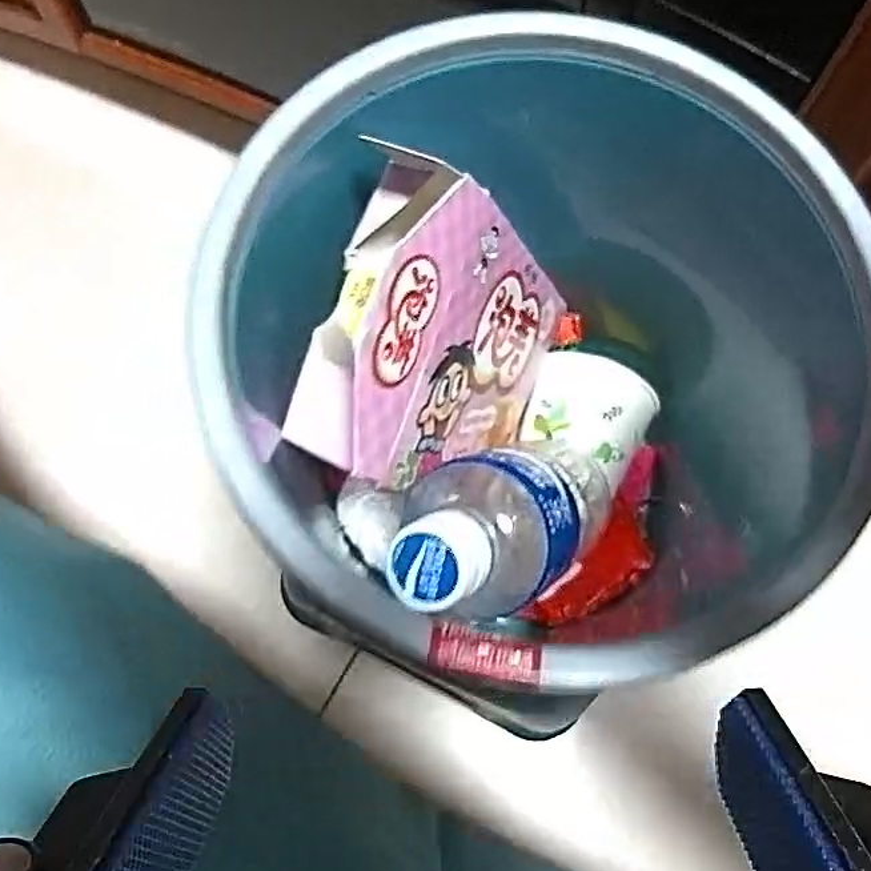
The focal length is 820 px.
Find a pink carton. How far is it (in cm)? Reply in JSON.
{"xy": [421, 366], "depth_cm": 29.0}
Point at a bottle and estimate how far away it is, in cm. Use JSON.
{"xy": [494, 524], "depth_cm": 29.0}
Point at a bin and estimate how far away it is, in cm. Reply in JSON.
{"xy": [694, 223], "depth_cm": 32.7}
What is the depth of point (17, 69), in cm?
74.0
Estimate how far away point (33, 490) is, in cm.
65.3
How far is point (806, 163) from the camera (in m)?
0.256
